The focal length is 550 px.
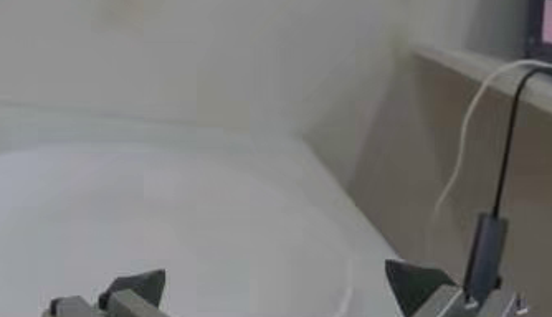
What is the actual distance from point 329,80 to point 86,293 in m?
0.490

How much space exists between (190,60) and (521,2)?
1.565ft

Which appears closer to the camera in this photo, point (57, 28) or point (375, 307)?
point (375, 307)

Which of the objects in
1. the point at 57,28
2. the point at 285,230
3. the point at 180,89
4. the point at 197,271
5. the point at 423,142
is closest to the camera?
the point at 197,271

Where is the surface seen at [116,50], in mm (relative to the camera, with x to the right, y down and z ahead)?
(-198, -134, 663)

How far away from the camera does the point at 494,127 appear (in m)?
0.830

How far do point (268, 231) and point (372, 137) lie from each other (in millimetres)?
382

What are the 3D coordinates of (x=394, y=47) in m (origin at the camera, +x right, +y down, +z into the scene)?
(0.162, -0.154, 0.756)

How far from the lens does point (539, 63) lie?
0.639 meters

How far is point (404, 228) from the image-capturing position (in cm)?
85.7

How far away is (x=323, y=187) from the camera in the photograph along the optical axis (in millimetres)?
599

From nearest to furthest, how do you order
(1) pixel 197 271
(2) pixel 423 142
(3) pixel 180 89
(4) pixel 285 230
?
(1) pixel 197 271
(4) pixel 285 230
(3) pixel 180 89
(2) pixel 423 142

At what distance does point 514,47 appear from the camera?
0.803 meters

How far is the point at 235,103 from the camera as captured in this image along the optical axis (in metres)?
0.725

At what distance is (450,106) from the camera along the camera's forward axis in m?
0.799

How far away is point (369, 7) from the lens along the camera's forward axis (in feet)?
2.387

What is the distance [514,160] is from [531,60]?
8.07 inches

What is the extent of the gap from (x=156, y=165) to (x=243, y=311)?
0.205 metres

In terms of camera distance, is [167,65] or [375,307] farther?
[167,65]

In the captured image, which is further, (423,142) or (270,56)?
(423,142)

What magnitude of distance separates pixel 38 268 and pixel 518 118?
2.303ft

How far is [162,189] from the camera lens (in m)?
0.490

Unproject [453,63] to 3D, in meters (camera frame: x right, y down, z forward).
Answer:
(0.220, -0.118, 0.683)
